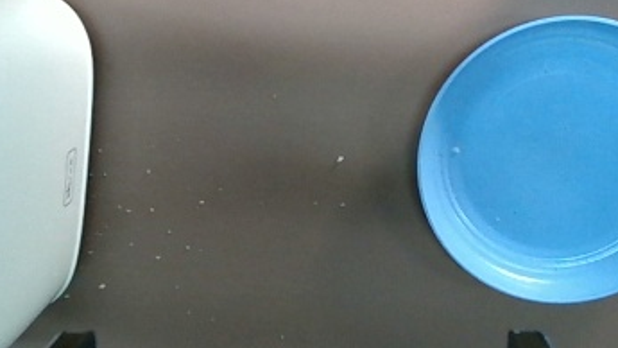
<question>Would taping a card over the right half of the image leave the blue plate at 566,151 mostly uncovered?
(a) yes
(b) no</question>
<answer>b</answer>
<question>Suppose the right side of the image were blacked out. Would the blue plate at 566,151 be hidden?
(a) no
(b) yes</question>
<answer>b</answer>
